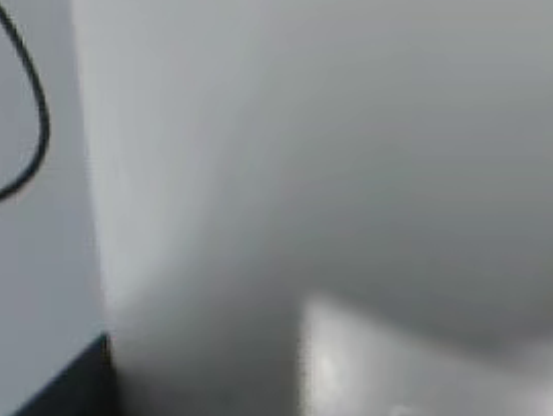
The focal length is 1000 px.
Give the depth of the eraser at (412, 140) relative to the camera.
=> 10.1 centimeters.
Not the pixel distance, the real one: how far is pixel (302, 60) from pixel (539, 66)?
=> 2.4 centimeters.
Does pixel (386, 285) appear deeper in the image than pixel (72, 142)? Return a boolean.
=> False
